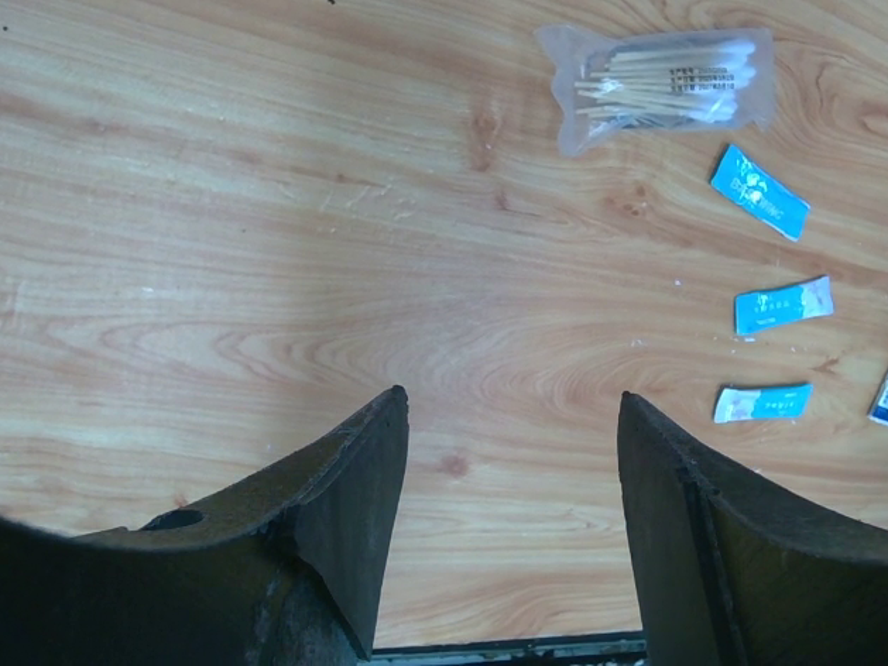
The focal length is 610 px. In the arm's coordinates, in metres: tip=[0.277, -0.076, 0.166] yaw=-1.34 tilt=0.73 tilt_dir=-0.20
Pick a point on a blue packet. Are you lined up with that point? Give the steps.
Blue packet: pixel (744, 182)
Spot straight below the gripper: (397, 294)
Offset right in the picture ≈ 0.196 m
Offset up in the picture ≈ 0.056 m
Picture right, in the arm's axes = (cos(yaw), sin(yaw)) = (cos(-1.34), sin(-1.34)) = (0.229, -0.973)
Picture up, in the arm's axes = (-sin(yaw), cos(yaw)) = (0.973, 0.229)
Move = offset right × picture right + offset up × picture up = 0.196 × (0.229, -0.973) + 0.056 × (0.973, 0.229) = (0.099, -0.178) m
New position = tip + move = (0.277, -0.076) + (0.099, -0.178) = (0.376, -0.254) m
Length of the move = √(0.099² + (-0.178)²) = 0.204 m
Lined up (within 0.02 m)? 0.204 ≥ 0.02, so no
